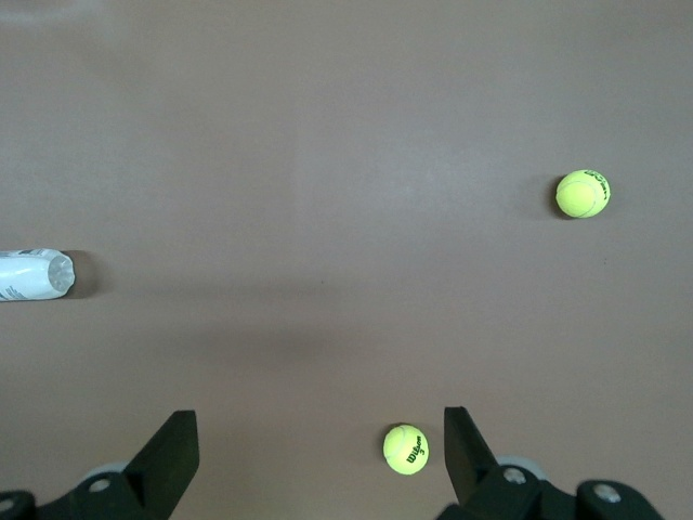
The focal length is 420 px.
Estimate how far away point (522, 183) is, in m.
0.619
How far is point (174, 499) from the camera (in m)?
0.130
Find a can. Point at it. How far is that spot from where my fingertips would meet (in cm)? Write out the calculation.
Where the fingertips would meet: at (321, 414), depth ~ 16.4 cm
Can: at (33, 273), depth ~ 58.1 cm
Forward = object depth - fingertip depth = 58.1 - 16.4 = 41.7 cm
Right of the fingertips ~ -43.2 cm
Down from the fingertips ~ -4.3 cm
Straight-line distance = sqrt(forward**2 + right**2 + down**2) = sqrt(41.7**2 + (-43.2)**2 + (-4.3)**2) = 60.2 cm
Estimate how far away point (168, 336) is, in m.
0.660
